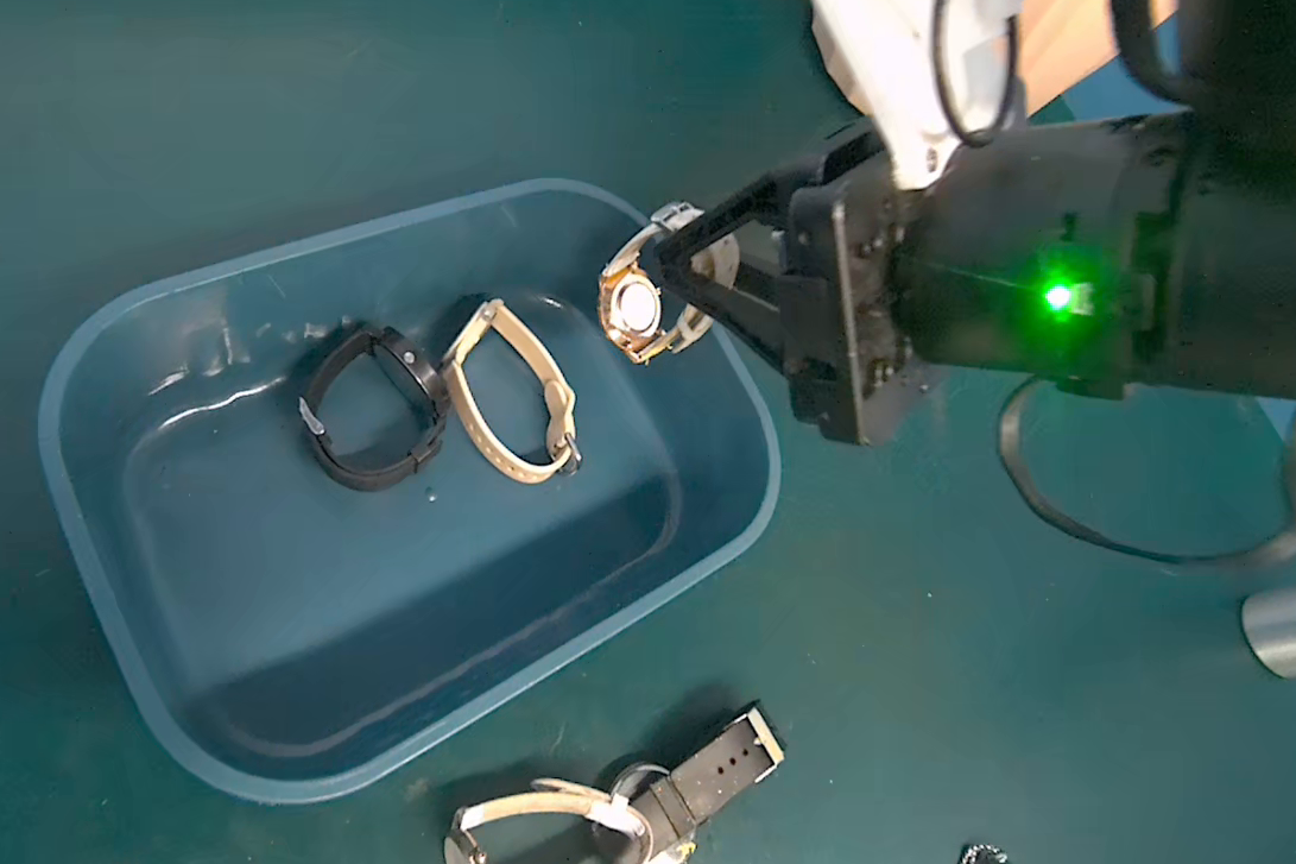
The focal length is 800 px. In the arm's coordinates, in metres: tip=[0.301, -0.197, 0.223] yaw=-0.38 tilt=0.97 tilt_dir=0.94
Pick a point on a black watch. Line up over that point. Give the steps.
Black watch: pixel (374, 409)
Where the gripper would land: (349, 841)
Gap right in the picture ≈ -0.008 m (measured in the arm's xy plane; from this camera angle, the point appears right of the landing spot)
Gap up in the picture ≈ 0.147 m
Picture right, in the arm's axes = (cos(yaw), sin(yaw)) = (cos(-0.38), sin(-0.38)) = (0.929, -0.371)
Picture up, in the arm's axes = (-sin(yaw), cos(yaw)) = (0.371, 0.929)
Move = gap right × picture right + gap up × picture up = -0.008 × (0.929, -0.371) + 0.147 × (0.371, 0.929) = (0.047, 0.140) m
Target = tip + move = (0.301, -0.197) + (0.047, 0.140) = (0.348, -0.057) m
Length of the move = √(0.047² + 0.140²) = 0.148 m
Lined up before the move (within 0.02 m)? 0.148 ≥ 0.02, so no
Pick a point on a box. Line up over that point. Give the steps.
Box: pixel (171, 594)
Where the gripper would land: (349, 841)
Gap right in the picture ≈ -0.069 m
Gap up in the picture ≈ 0.071 m
Picture right, in the arm's axes = (cos(yaw), sin(yaw)) = (cos(-0.38), sin(-0.38)) = (0.929, -0.371)
Picture up, in the arm's axes = (-sin(yaw), cos(yaw)) = (0.371, 0.929)
Move = gap right × picture right + gap up × picture up = -0.069 × (0.929, -0.371) + 0.071 × (0.371, 0.929) = (-0.038, 0.092) m
Target = tip + move = (0.301, -0.197) + (-0.038, 0.092) = (0.263, -0.105) m
Length of the move = √((-0.038)² + 0.092²) = 0.100 m
Lined up before the move (within 0.02 m)? 0.100 ≥ 0.02, so no
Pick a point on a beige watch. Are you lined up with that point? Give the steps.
Beige watch: pixel (516, 398)
Where the gripper would land: (349, 841)
Gap right in the picture ≈ 0.052 m
Gap up in the picture ≈ 0.162 m
Picture right, in the arm's axes = (cos(yaw), sin(yaw)) = (cos(-0.38), sin(-0.38)) = (0.929, -0.371)
Picture up, in the arm's axes = (-sin(yaw), cos(yaw)) = (0.371, 0.929)
Move = gap right × picture right + gap up × picture up = 0.052 × (0.929, -0.371) + 0.162 × (0.371, 0.929) = (0.108, 0.131) m
Target = tip + move = (0.301, -0.197) + (0.108, 0.131) = (0.409, -0.066) m
Length of the move = √(0.108² + 0.131²) = 0.170 m
Lined up (within 0.02 m)? 0.170 ≥ 0.02, so no
